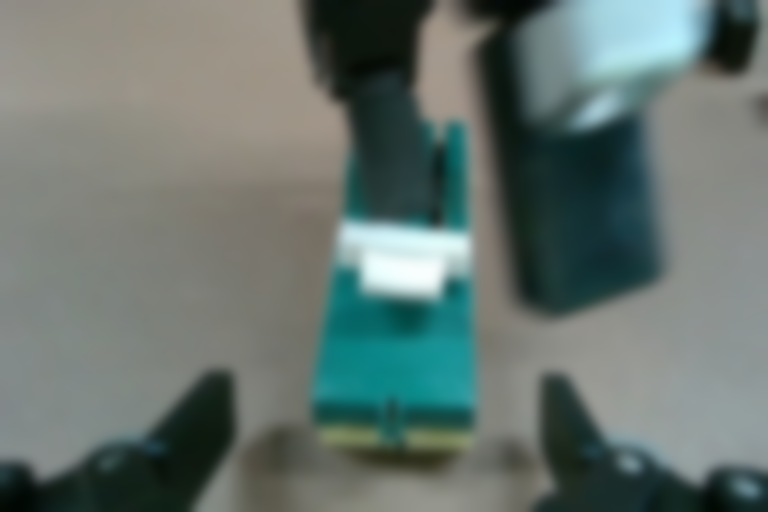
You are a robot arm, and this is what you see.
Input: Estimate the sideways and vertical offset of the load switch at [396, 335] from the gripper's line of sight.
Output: 0.004 m to the right; 0.028 m up
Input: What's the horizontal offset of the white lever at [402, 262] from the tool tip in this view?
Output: 0.006 m to the right
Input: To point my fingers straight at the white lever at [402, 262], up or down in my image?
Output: Up
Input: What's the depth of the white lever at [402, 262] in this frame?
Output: 0.144 m
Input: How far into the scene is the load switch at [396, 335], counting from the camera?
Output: 0.143 m
